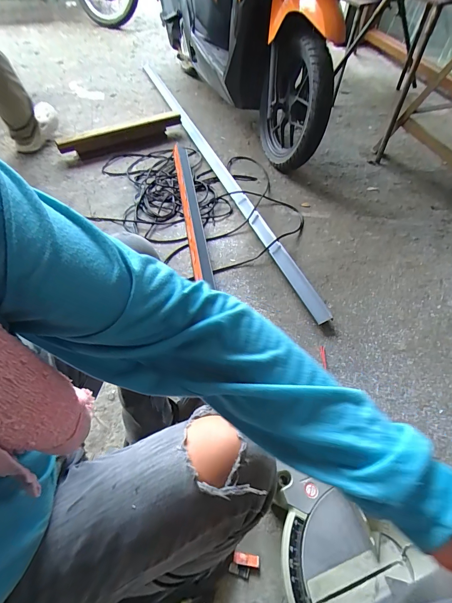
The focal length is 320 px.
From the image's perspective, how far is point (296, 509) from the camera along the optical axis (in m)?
0.613

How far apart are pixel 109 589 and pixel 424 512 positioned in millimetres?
320

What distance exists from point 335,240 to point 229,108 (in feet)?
4.006

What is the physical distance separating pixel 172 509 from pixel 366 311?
851 millimetres

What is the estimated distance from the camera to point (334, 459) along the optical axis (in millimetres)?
249

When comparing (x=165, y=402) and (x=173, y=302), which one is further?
(x=165, y=402)

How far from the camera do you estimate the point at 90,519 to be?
334mm

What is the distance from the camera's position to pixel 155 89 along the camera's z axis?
2.004 metres

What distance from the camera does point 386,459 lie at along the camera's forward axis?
22.8 centimetres

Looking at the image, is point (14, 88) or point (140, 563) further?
point (14, 88)

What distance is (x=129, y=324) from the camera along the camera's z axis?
0.246 m

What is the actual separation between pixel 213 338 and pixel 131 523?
0.746ft

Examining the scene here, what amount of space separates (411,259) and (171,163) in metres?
1.077

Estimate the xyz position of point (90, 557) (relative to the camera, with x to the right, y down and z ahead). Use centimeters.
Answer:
(-13.6, 25.7, 31.9)

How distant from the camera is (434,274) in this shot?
108.3 centimetres

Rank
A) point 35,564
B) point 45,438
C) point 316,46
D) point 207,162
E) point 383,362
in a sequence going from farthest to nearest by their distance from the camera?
point 207,162 → point 316,46 → point 383,362 → point 35,564 → point 45,438

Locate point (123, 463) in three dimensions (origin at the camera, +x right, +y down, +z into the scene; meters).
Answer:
(-0.122, 0.193, 0.379)

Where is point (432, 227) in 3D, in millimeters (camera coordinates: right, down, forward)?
(786, -281, 1209)

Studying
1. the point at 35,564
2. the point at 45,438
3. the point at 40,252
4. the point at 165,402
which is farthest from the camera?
the point at 165,402

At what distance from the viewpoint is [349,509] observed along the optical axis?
61.5 centimetres

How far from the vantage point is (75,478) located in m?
0.393

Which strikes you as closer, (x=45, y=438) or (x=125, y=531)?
(x=45, y=438)

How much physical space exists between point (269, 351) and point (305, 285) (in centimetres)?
78.4
